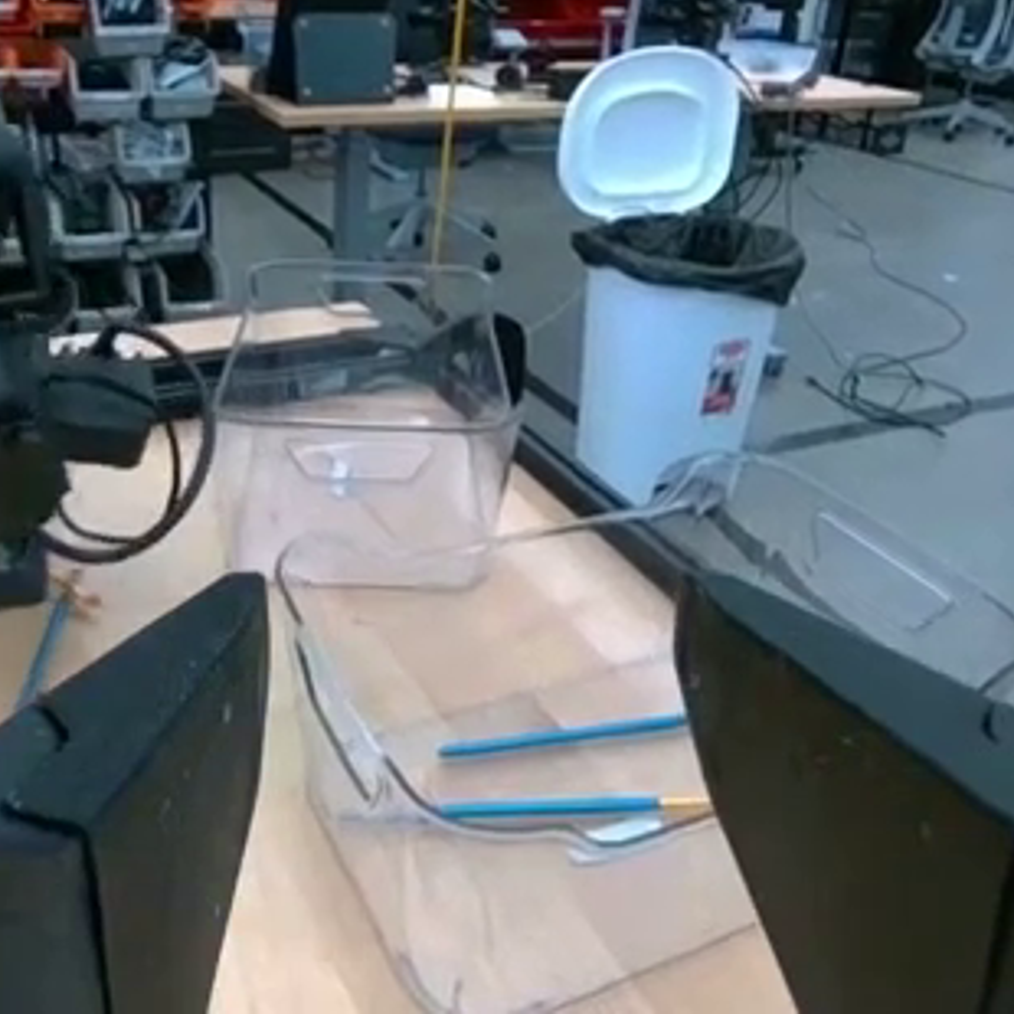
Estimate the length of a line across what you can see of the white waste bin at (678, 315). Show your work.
Real size ≈ 84.9 cm
Opposite edges: (671, 46), (695, 451)
Size in the image = √((695 − 671)² + (451 − 46)²) = 406 px
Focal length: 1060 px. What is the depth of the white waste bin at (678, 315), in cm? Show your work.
Depth = focal length × real size ÷ size in the image = 1060 × 84.9 ÷ 406 = 221.7 cm
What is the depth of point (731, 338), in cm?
212.7
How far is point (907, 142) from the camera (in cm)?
558.9
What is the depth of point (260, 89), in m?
2.420
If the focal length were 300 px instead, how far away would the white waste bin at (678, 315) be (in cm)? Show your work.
Depth = focal length × real size ÷ size in the image = 300 × 84.9 ÷ 406 = 62.7 cm
